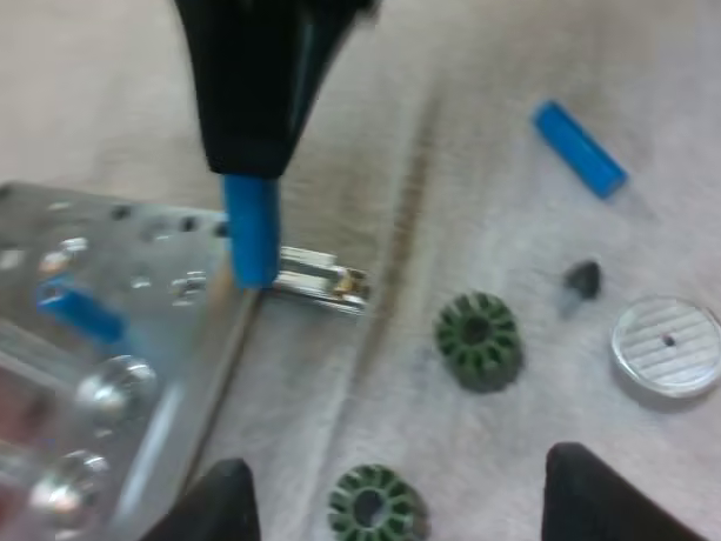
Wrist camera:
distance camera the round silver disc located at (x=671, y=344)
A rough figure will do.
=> Approximately 32 centimeters.
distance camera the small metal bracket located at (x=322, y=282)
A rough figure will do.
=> Approximately 40 centimeters.
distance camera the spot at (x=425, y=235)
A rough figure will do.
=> Approximately 41 centimeters.
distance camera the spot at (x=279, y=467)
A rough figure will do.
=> Approximately 38 centimeters.
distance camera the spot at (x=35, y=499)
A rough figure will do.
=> Approximately 35 centimeters.
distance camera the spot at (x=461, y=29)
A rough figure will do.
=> Approximately 47 centimeters.
